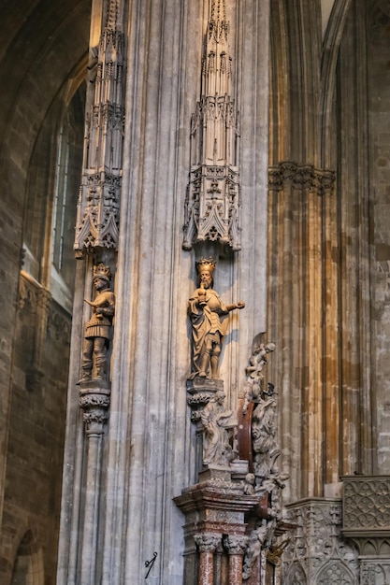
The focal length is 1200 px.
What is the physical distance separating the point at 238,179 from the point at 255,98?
1.18 metres

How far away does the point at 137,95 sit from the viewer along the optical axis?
43.7ft

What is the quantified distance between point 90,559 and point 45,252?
47.4 feet

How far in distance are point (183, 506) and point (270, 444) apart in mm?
1125

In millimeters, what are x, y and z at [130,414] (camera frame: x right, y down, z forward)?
(-656, 1241, 12180)

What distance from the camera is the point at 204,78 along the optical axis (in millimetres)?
13258

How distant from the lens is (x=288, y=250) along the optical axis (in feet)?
69.3

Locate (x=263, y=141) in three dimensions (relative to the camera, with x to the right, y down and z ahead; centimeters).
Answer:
(77, -170, 1348)

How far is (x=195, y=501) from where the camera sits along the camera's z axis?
11.5 meters

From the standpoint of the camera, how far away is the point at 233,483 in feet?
38.0

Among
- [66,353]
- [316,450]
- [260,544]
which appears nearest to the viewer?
[260,544]

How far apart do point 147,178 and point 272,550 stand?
4209 mm

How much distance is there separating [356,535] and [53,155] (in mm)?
11647

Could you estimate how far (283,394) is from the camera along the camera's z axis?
20.2 metres

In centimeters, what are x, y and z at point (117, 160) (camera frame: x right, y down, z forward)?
(-86, -147, 1329)

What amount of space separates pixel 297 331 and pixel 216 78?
827 cm

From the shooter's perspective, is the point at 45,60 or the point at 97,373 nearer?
the point at 97,373

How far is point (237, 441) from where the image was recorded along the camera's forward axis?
12.0 meters

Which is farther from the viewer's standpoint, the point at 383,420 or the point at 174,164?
the point at 383,420

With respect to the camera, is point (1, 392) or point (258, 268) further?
point (1, 392)

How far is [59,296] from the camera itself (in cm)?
2647

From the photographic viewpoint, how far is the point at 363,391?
827 inches

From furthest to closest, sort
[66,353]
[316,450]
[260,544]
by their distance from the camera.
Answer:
[66,353], [316,450], [260,544]
